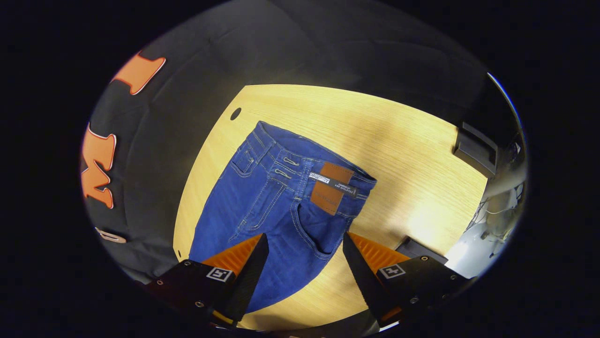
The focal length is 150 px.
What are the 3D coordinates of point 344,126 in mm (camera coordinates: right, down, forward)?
(75, -90, 242)

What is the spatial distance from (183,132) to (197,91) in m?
0.189

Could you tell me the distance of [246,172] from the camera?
31.1 centimetres

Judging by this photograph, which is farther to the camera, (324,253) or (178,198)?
(178,198)

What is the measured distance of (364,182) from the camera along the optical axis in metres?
0.157

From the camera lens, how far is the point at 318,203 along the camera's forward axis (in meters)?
0.190

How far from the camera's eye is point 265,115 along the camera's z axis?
0.362 metres

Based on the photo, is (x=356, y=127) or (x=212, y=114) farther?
(x=212, y=114)

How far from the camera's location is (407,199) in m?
0.162

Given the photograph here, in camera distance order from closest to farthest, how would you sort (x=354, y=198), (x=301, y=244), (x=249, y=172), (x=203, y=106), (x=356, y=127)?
1. (x=354, y=198)
2. (x=301, y=244)
3. (x=356, y=127)
4. (x=249, y=172)
5. (x=203, y=106)

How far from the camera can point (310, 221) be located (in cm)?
20.1

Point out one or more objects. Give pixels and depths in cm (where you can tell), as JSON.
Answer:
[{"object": "jeans", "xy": [276, 202], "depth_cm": 23.1}, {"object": "waist", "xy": [314, 155]}, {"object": "worktop", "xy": [413, 155], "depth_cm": 17.2}]

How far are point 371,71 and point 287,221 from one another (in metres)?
0.778

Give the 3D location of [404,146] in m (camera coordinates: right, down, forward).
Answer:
(0.155, -0.045, 0.182)

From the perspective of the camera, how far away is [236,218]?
11.30 inches

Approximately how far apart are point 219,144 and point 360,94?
449 mm

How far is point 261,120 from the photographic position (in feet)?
1.184

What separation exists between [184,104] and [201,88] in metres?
0.092
